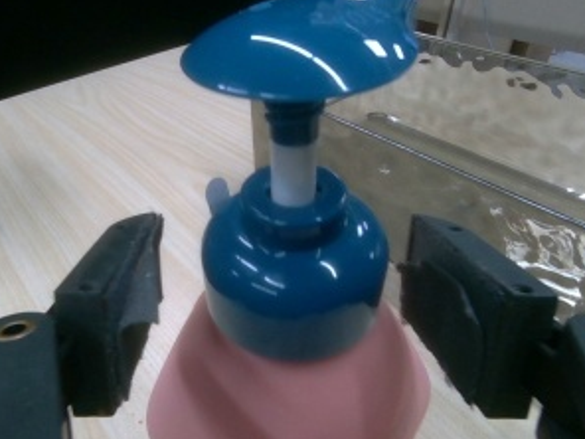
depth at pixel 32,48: 64.2 centimetres
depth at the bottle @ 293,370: 8.4 centimetres
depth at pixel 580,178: 31.6 centimetres
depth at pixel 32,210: 28.9 centimetres
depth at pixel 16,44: 61.7 centimetres
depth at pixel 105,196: 30.4 centimetres
